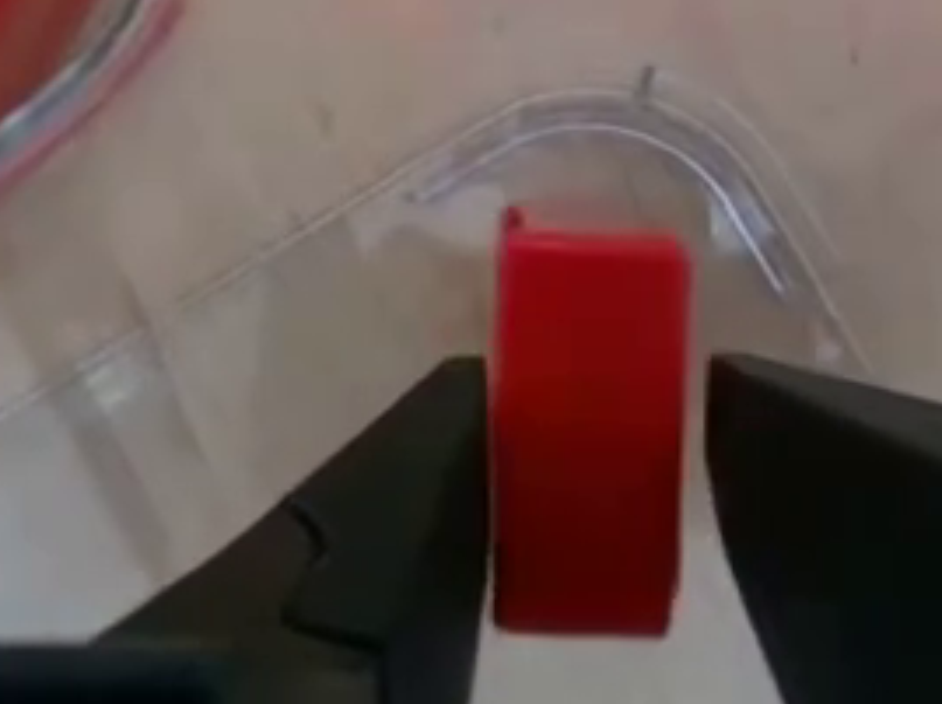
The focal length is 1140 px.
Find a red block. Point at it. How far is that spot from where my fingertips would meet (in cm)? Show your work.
Where the fingertips would meet: pixel (612, 412), depth ≈ 10.9 cm
Red block: pixel (590, 422), depth ≈ 9.4 cm
Ahead = object depth - fingertip depth = 9.4 - 10.9 = -1.5 cm
Right of the fingertips ≈ -0.3 cm
Down from the fingertips ≈ -0.2 cm
Total distance = √(ahead² + right² + down²) = √((-1.5)² + (-0.3)² + (-0.2)²) = 1.5 cm
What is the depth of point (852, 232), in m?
0.156
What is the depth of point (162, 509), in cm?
16.6
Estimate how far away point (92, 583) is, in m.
0.167
